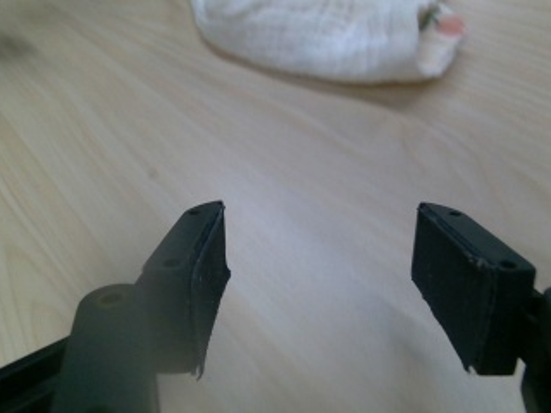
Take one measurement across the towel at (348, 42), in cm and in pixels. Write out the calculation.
Real span ~ 15.8 cm
Edge pixels: (207, 42), (462, 42)
Span in pixels = 462 - 207 = 255 px
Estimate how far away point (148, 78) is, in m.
0.25
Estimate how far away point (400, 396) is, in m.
0.12
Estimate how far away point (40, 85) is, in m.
0.27
